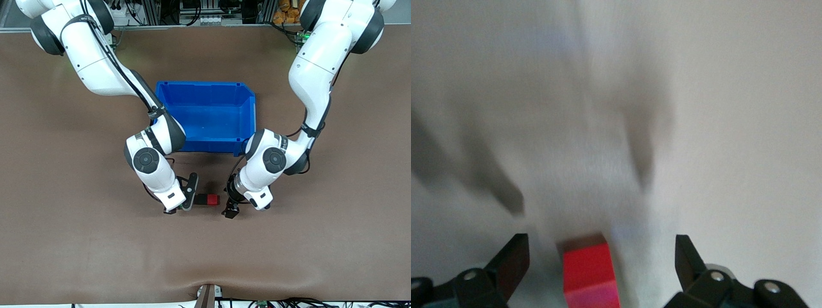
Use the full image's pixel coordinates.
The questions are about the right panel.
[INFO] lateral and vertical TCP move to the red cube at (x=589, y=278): 0.8 cm left, then 1.4 cm down
